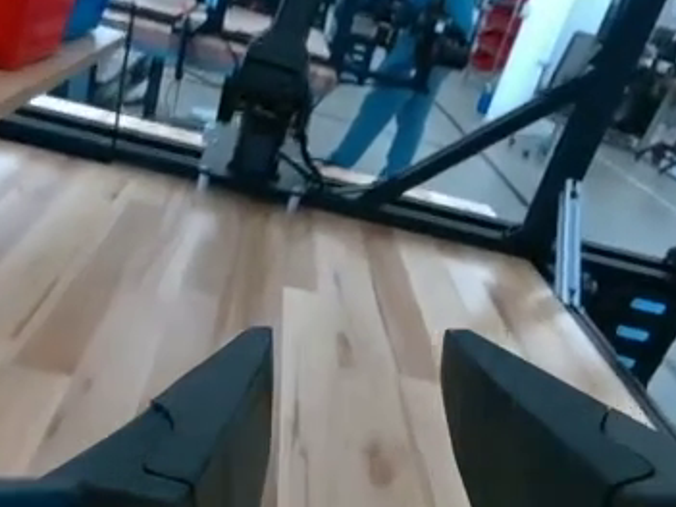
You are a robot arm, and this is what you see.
> For point (295,351) and point (232,220), which is farther from the camera?
Probably point (232,220).
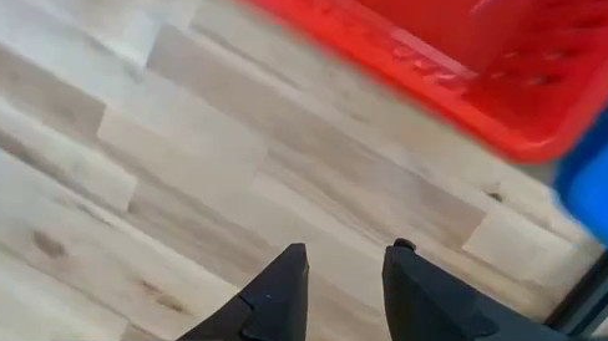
> For point (425,118) and point (338,335), which is farther from the camera?
Probably point (338,335).
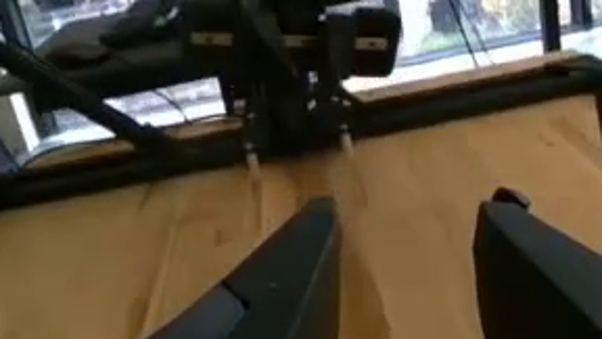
> For point (193,5) and point (596,21), which is farther from the camera?
Probably point (596,21).
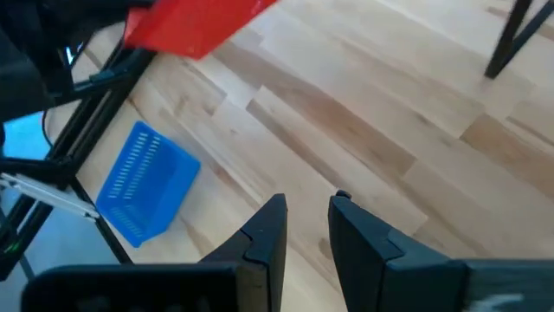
> For point (373,276) and point (162,228), which is farther from the camera?
Probably point (162,228).
